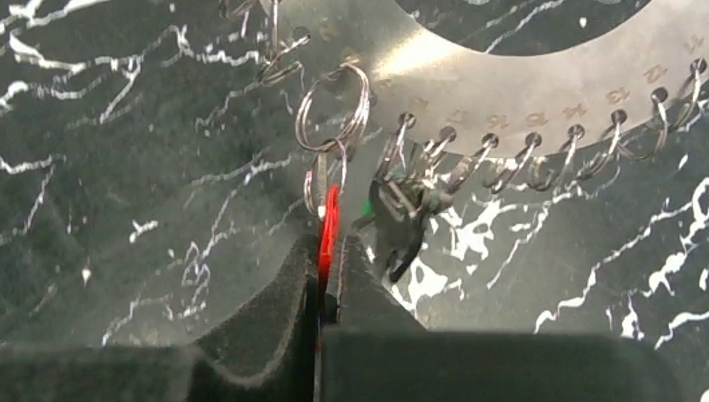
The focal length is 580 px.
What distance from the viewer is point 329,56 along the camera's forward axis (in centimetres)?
13.9

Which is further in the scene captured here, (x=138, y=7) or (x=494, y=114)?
(x=138, y=7)

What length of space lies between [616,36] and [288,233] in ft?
0.66

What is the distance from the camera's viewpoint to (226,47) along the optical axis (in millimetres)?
320

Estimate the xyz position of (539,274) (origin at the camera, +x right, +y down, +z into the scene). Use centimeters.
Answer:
(10.2, 4.0, 31.9)

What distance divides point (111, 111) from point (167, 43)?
0.05 metres

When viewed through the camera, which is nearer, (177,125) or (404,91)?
(404,91)

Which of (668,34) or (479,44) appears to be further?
(479,44)

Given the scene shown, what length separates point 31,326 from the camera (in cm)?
28.8

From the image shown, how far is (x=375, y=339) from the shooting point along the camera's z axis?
0.123 feet

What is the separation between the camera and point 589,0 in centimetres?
34.9

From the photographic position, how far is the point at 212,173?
0.31m

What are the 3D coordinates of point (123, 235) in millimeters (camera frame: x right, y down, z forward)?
(-118, 17, 299)

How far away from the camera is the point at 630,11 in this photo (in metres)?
0.35

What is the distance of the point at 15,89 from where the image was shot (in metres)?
0.30

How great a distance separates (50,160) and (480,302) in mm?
239

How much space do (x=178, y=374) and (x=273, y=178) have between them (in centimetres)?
27.5
